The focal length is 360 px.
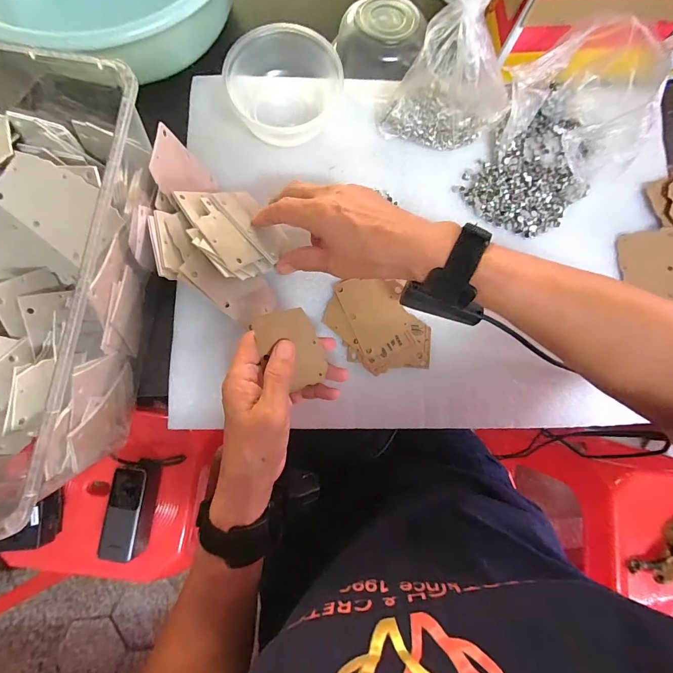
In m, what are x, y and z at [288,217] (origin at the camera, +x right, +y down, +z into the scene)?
(-0.039, -0.096, 0.292)

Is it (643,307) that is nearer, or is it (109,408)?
(643,307)

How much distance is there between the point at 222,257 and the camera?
295mm

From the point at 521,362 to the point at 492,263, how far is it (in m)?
0.145

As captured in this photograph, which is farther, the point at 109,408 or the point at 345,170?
the point at 345,170

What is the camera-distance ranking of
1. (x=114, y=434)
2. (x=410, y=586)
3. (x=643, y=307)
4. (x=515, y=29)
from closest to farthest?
1. (x=643, y=307)
2. (x=410, y=586)
3. (x=114, y=434)
4. (x=515, y=29)

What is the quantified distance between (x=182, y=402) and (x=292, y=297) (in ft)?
0.483

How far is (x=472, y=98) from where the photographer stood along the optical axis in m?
0.351

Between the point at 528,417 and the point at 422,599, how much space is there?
0.206 meters

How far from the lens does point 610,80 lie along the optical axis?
1.159 ft

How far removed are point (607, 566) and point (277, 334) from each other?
725 mm

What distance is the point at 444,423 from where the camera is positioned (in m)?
0.351

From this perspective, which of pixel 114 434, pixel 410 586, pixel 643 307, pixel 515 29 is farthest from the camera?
pixel 515 29

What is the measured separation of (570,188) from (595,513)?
0.593 m

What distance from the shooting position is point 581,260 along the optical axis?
381 mm

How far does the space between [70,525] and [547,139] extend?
2.796 ft

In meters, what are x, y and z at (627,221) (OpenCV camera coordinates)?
(0.307, -0.121, 0.391)

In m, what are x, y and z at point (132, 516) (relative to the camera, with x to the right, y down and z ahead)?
(-0.311, 0.273, 0.538)

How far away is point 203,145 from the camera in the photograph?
0.373 meters

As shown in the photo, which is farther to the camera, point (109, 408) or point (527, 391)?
point (527, 391)

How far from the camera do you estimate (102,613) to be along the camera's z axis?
3.147ft

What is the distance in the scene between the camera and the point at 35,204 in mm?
264

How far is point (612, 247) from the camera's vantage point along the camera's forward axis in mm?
387
